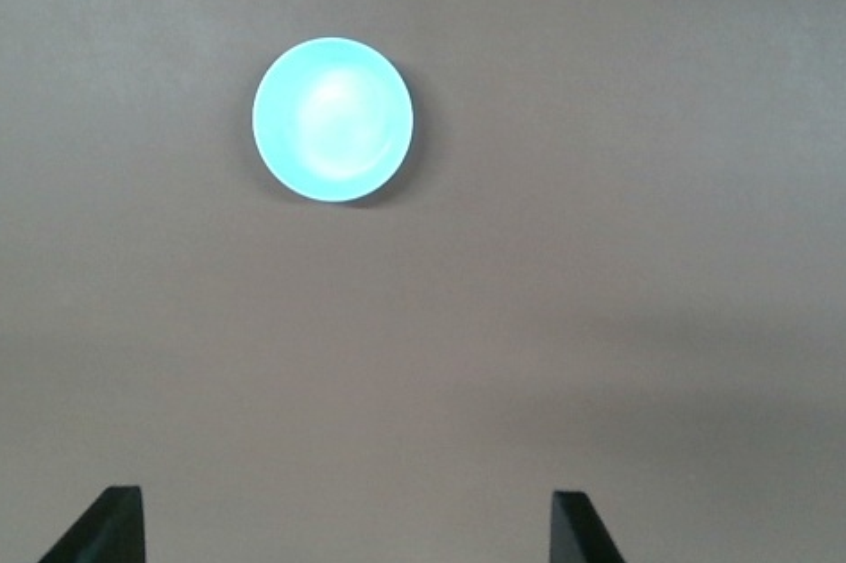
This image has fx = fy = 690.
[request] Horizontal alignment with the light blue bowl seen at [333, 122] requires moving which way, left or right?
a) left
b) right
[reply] a)
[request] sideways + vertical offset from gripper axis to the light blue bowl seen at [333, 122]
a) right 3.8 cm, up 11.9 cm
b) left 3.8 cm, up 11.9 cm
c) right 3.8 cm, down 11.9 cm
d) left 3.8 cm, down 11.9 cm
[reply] b)
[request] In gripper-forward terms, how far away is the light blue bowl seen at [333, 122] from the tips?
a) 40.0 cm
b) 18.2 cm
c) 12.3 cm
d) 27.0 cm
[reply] a)
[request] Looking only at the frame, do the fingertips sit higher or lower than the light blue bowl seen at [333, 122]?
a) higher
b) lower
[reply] b)
